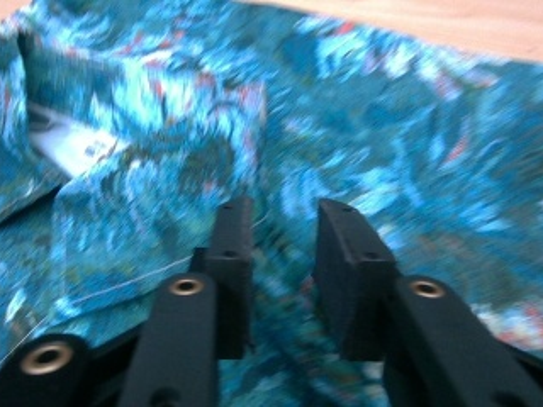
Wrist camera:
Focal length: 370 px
the white label at pixel x=75, y=139 depth from viewpoint ... 18.1 cm
the point at x=499, y=167 distance from viewpoint ... 14.5 cm
the point at x=56, y=353 z-depth ... 5.6 cm
depth at the point at x=335, y=168 ... 15.4 cm
